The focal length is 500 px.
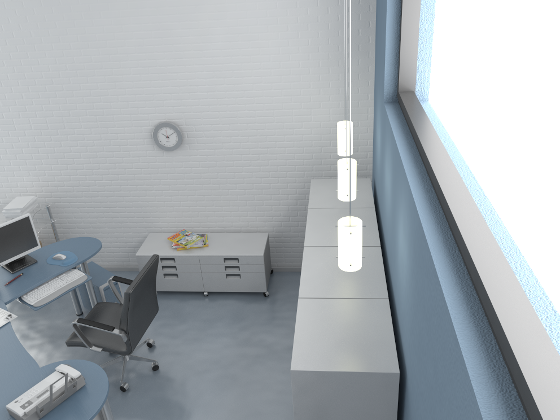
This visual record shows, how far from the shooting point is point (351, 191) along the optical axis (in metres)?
3.20

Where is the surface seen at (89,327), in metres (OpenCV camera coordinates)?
(-1.37, 0.84, 3.61)

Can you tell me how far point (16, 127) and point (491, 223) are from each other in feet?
14.8

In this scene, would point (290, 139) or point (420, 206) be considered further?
point (290, 139)

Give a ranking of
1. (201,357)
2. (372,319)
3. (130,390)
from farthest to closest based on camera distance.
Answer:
(201,357) → (130,390) → (372,319)

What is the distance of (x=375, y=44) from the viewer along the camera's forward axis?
4126 mm

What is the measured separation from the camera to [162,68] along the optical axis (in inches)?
173

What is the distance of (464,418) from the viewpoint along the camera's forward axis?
1276 mm

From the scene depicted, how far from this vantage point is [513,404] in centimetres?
114

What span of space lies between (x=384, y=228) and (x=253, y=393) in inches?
62.8

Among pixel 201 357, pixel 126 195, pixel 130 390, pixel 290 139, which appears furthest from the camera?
pixel 126 195

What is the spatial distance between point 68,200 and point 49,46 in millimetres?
1523

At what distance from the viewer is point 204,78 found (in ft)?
14.4

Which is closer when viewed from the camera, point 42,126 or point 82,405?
point 82,405

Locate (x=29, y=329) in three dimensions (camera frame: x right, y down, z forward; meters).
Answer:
(-2.31, 1.11, 4.64)

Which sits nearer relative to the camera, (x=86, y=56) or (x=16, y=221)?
(x=16, y=221)

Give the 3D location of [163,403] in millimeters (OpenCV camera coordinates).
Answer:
(-875, 1451, 3770)

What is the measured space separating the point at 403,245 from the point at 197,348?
8.03ft

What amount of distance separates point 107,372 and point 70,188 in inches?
76.6

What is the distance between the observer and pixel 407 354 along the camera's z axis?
2342 mm

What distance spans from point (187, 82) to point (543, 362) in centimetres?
389

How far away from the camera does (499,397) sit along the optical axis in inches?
45.8

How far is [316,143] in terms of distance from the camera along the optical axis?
4.57 meters
